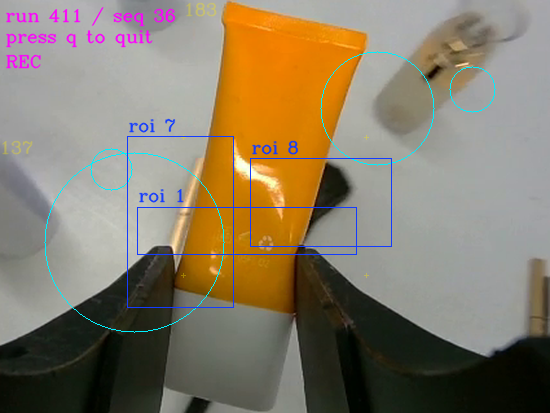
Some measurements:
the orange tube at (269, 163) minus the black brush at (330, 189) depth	-204 mm
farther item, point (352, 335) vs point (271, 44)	point (271, 44)
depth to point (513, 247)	368 mm
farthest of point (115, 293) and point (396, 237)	point (396, 237)
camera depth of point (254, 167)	137 mm
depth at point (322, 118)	138 mm
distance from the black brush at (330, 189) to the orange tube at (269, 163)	208 mm
